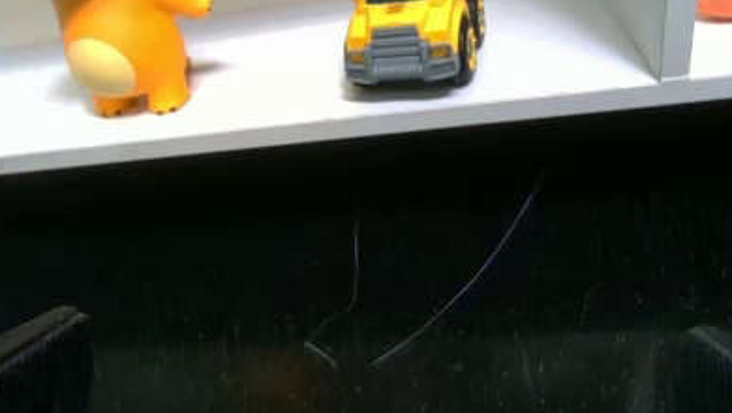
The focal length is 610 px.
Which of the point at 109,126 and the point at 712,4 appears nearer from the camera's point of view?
the point at 712,4

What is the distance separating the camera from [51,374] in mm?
88

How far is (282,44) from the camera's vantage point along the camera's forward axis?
1.319 feet

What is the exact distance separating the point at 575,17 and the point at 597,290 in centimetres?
15.7

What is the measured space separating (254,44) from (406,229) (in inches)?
6.61

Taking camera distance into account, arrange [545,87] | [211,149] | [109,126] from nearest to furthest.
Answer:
[545,87], [211,149], [109,126]

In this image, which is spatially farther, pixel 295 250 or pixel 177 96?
pixel 295 250

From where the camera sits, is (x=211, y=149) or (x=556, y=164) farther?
(x=556, y=164)

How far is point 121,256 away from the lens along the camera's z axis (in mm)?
397

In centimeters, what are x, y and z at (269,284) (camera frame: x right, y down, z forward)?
(-5.5, 4.4, 34.9)

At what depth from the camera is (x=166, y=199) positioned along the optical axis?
1.453 feet

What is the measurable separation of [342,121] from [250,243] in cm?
12.1

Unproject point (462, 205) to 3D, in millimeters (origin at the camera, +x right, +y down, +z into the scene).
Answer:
(59, -1, 375)

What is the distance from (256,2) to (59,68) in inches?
6.23

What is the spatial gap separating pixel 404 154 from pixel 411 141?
0.056 feet

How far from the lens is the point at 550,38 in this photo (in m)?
0.331

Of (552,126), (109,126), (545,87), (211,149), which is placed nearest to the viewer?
(545,87)

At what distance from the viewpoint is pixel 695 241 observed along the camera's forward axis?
31.6 cm

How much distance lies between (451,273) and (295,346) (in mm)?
91

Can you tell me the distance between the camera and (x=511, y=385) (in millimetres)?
269

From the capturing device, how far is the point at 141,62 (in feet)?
1.054

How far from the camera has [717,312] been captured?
0.919 feet

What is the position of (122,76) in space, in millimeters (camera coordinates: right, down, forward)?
(-132, -71, 322)
